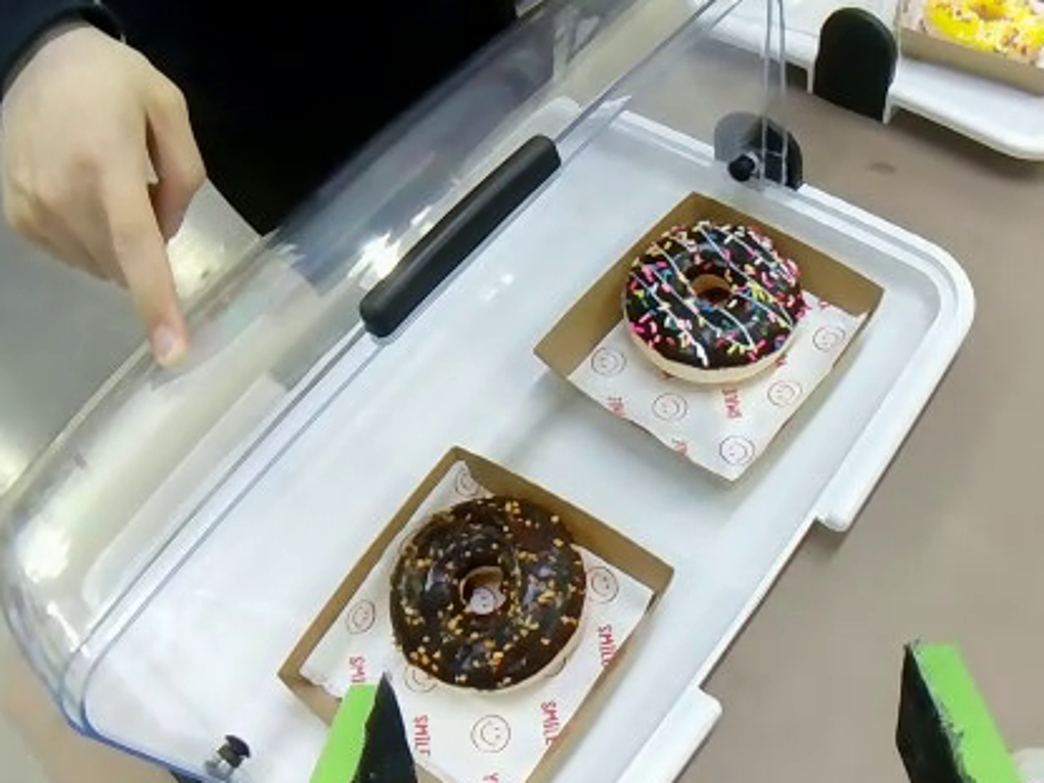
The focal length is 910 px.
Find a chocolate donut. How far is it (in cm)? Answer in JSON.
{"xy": [506, 545], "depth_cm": 40.6}
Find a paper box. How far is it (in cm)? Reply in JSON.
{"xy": [506, 738], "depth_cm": 39.7}
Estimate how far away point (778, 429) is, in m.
0.447
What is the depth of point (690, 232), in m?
0.489
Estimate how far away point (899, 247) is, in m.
0.494
